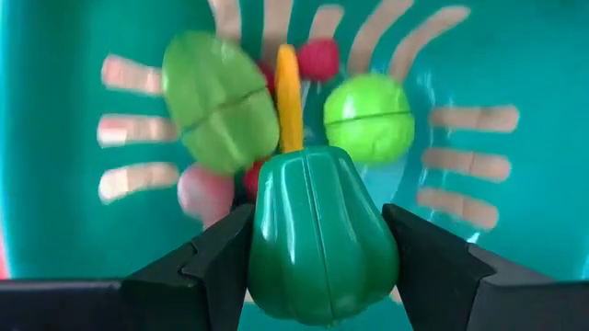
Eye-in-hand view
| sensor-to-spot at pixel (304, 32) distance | 16 cm |
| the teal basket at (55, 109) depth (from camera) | 11 cm |
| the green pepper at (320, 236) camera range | 8 cm |
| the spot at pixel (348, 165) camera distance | 9 cm |
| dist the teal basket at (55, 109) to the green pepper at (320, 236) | 10 cm |
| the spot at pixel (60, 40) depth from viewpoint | 10 cm |
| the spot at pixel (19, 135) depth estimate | 10 cm |
